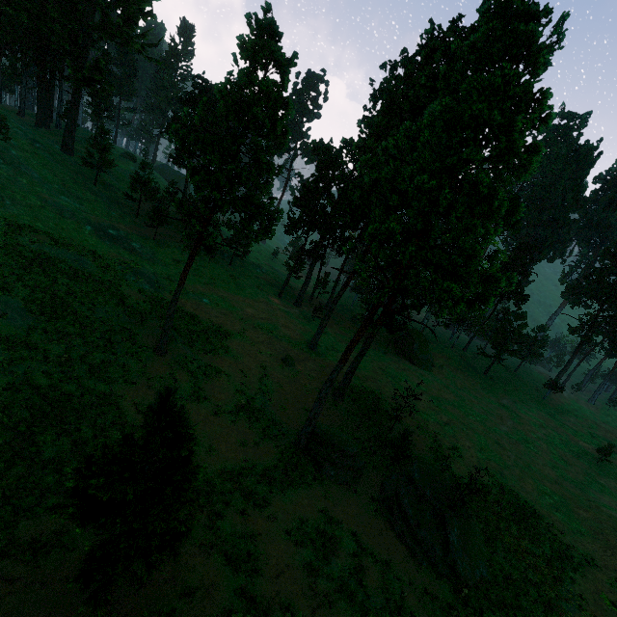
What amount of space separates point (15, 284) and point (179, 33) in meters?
79.9

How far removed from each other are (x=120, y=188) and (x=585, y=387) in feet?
370

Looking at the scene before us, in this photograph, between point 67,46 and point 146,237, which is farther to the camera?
point 67,46

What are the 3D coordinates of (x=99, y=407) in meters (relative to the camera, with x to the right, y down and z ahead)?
(-12.81, 6.07, 18.94)

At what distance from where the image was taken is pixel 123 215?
45844 mm

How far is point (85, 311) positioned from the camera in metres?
24.2

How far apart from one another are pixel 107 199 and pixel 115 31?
79.2 ft

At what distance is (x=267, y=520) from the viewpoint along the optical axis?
17.5 metres

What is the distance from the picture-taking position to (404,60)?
4612 cm

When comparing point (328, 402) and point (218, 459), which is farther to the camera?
point (328, 402)

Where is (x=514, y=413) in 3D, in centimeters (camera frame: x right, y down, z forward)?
(3384, 1720, 5072)

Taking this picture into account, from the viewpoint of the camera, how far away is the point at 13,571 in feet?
37.4

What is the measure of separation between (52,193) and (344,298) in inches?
2146

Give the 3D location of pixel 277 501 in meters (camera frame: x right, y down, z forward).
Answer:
(-1.92, 11.82, 18.86)

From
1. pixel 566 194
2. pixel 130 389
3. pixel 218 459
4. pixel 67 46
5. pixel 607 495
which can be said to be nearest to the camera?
pixel 218 459

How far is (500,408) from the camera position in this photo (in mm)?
50688

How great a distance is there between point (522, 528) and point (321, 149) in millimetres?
52027

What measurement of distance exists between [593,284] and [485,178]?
225 ft

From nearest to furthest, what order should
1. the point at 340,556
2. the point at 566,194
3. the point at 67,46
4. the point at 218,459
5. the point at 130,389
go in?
the point at 340,556
the point at 218,459
the point at 130,389
the point at 67,46
the point at 566,194

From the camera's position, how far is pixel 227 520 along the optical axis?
16438 millimetres

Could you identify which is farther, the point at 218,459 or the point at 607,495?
the point at 607,495

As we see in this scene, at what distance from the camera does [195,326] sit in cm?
3209

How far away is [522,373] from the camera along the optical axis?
219 ft
